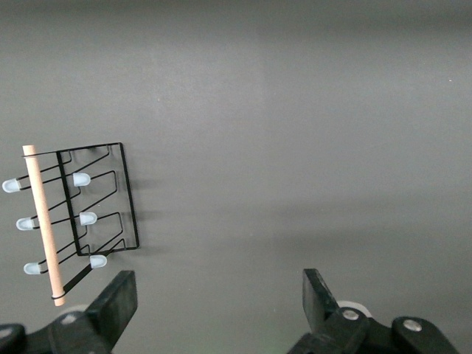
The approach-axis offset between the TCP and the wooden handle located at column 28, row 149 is 25 cm.
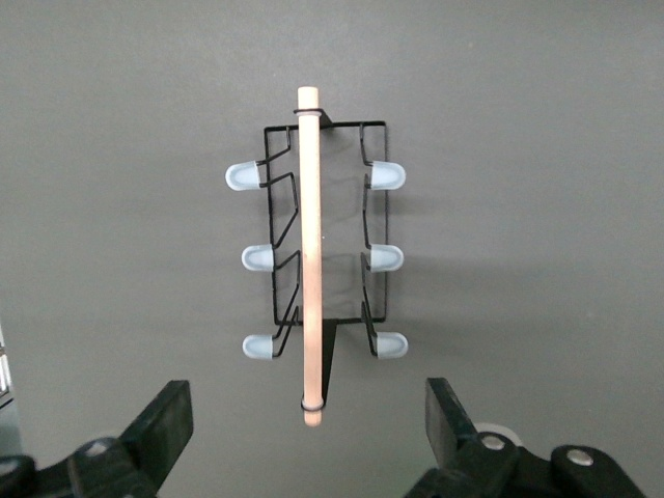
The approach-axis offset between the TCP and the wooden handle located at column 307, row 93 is 11 cm.
